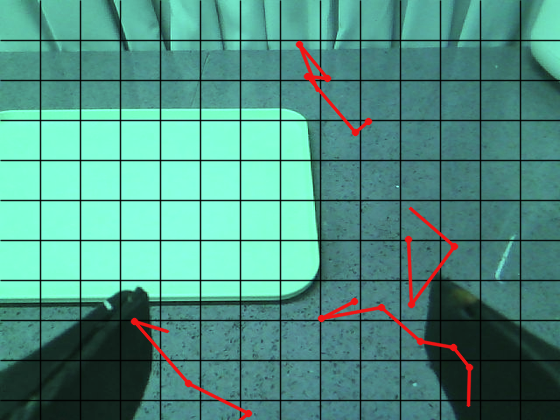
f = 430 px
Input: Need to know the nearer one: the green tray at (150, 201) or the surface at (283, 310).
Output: the surface at (283, 310)
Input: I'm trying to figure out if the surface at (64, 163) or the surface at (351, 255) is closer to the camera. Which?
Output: the surface at (351, 255)
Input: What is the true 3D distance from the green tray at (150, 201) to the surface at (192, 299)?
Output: 12.4 cm
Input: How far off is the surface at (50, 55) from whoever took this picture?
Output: 66.9 cm
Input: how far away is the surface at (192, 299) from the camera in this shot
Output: 31.5 cm
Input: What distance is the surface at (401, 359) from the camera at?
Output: 28.5 cm
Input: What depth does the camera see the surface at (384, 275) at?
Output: 33.7 cm
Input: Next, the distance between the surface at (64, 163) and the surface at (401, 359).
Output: 36.5 cm
